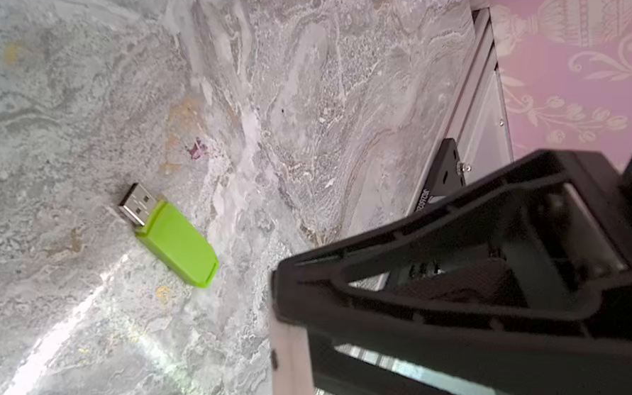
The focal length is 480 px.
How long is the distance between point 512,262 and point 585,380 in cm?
3.8

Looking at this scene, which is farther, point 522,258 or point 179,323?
point 179,323

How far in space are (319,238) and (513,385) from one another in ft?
0.732

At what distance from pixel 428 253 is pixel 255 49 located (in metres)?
0.179

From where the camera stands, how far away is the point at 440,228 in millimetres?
118

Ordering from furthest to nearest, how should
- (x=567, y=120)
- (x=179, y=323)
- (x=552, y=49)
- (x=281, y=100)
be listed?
(x=567, y=120), (x=552, y=49), (x=281, y=100), (x=179, y=323)

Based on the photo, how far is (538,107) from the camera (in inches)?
27.27

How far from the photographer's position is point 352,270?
0.112 meters

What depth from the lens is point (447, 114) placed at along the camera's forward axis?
511mm

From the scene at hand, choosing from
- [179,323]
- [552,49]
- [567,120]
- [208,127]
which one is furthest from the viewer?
[567,120]

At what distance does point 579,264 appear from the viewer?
0.105 meters

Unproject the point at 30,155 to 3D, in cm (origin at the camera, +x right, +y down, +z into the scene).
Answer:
(-9.8, -1.3, 16.6)

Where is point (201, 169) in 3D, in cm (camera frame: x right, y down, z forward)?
(-5.5, -1.1, 23.0)

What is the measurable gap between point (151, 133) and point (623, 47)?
605 millimetres

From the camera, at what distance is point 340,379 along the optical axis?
11.1cm

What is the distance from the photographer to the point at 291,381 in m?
0.095

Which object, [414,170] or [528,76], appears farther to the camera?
[528,76]

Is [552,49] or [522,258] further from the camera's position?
[552,49]

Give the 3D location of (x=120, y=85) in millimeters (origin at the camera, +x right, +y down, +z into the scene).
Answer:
(-78, -41, 197)

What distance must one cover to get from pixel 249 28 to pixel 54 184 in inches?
5.19

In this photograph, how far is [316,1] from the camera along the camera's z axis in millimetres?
315

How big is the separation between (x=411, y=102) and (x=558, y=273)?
34.6 cm

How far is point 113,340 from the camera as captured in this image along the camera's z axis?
0.188m
